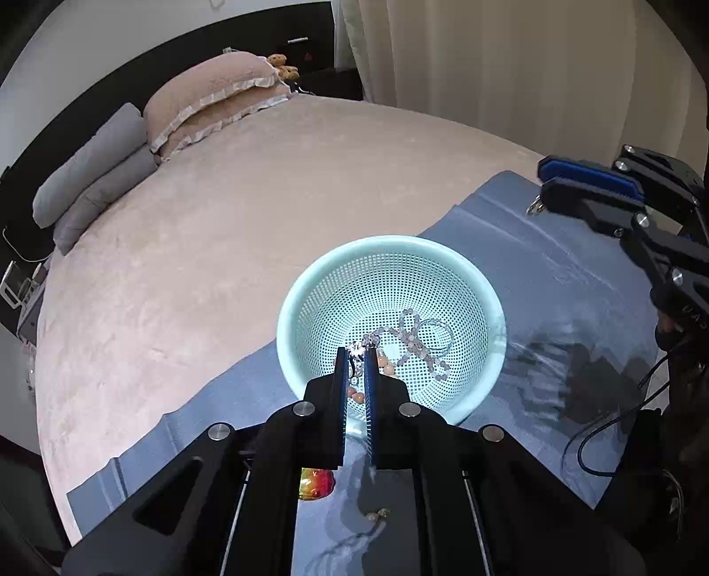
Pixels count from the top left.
At which pixel can you see the blue cloth, and how far away, in cm?
Answer:
554,275, 32 cm
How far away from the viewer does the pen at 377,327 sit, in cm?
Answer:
Not in frame.
Depth of the surface at 227,309 from the viewer, in cm?
Answer:
34 cm.
